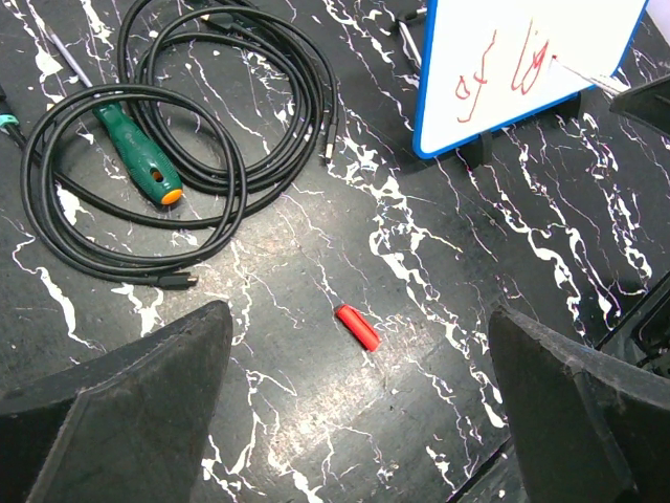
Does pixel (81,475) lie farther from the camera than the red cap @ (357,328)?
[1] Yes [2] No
2
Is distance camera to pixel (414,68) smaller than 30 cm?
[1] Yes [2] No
2
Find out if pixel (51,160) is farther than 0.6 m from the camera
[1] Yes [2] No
2
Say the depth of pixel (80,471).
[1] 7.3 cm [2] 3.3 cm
1
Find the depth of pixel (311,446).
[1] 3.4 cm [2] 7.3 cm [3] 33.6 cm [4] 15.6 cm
3
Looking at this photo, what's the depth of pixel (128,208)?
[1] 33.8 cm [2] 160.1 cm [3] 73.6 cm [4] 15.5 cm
1
